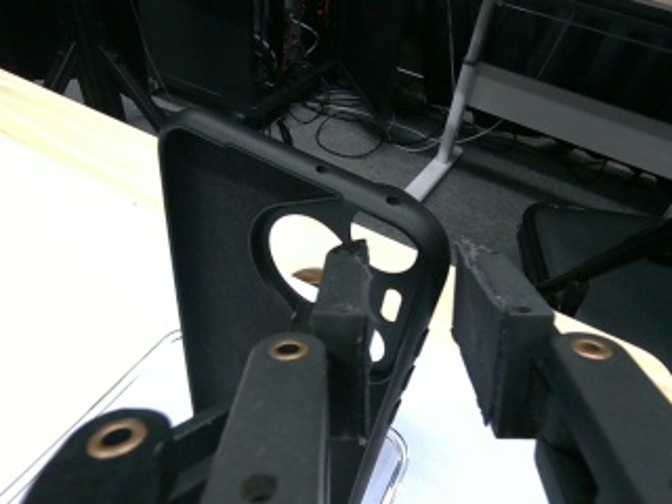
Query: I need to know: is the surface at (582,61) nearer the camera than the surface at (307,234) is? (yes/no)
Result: no
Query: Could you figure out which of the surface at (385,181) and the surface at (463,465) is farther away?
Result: the surface at (385,181)
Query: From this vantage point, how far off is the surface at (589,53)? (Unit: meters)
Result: 1.34 meters
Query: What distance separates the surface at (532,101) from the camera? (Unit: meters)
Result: 1.36 meters
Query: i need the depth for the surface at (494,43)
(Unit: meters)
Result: 1.43 meters
